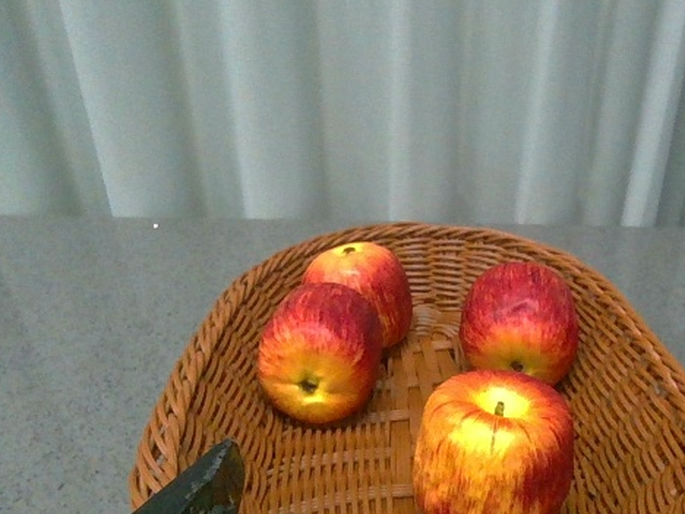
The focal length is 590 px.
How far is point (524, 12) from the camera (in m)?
0.562
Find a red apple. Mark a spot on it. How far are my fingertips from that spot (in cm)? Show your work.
Where the fingertips would meet: at (475, 450), depth ≈ 10.2 cm
Red apple: at (520, 314), depth ≈ 31.7 cm
Forward = object depth - fingertip depth = 31.7 - 10.2 = 21.5 cm
Right of the fingertips ≈ 4.3 cm
Down from the fingertips ≈ -2.8 cm
Straight-line distance = √(forward² + right² + down²) = √(21.5² + 4.3² + (-2.8)²) = 22.1 cm
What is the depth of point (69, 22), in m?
0.549
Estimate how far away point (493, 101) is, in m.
0.614
